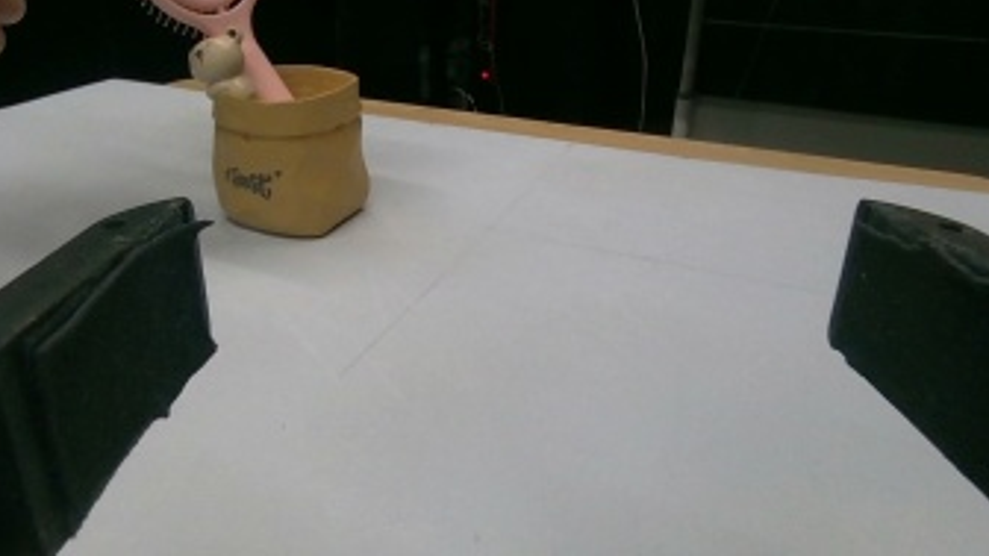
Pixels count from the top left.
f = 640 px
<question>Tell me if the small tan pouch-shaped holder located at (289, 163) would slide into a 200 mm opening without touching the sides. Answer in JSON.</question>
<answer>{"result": true}</answer>
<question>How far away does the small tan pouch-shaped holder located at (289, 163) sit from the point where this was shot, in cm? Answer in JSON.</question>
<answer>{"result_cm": 32.2}</answer>
